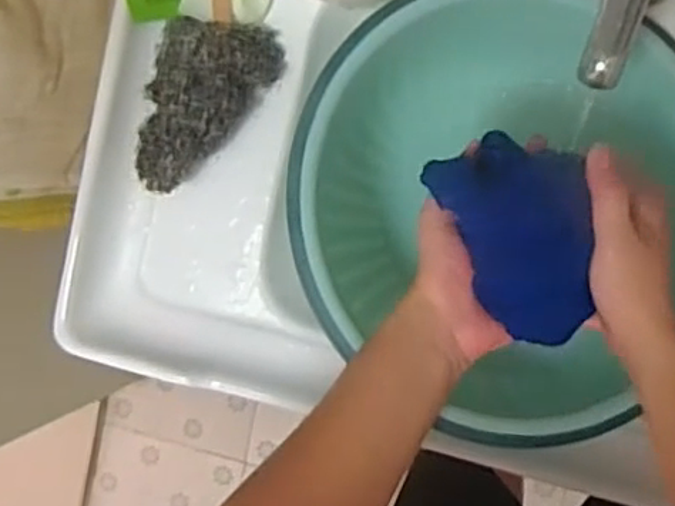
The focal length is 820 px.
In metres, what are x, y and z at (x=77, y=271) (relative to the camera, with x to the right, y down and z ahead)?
(-0.215, 0.015, 0.708)

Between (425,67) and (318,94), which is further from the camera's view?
(425,67)

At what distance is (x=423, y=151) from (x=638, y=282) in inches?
10.49

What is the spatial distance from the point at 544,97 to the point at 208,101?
29.2 centimetres

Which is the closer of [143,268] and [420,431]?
[420,431]

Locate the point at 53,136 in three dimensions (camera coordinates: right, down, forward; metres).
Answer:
(-0.297, -0.124, 0.893)

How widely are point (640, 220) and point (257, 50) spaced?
34.0 cm

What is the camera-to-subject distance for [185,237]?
2.350ft

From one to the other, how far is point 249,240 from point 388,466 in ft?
0.913

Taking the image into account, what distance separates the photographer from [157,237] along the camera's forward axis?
71.6cm

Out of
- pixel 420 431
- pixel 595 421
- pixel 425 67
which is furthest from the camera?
pixel 425 67

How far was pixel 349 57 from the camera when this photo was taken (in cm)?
57.1

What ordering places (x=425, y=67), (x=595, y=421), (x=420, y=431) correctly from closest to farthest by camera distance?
(x=420, y=431), (x=595, y=421), (x=425, y=67)

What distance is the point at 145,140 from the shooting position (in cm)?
69.1

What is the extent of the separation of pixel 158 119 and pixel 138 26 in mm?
78

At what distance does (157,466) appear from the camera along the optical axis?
1657mm

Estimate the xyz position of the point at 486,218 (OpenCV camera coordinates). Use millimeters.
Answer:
(95, -22, 517)

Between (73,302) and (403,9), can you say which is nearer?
(403,9)

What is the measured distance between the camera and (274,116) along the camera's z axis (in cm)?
69.4

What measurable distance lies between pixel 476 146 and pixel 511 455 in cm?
23.2

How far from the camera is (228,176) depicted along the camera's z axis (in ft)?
2.322

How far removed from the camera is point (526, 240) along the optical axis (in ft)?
1.678

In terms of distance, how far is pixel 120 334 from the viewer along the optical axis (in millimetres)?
720
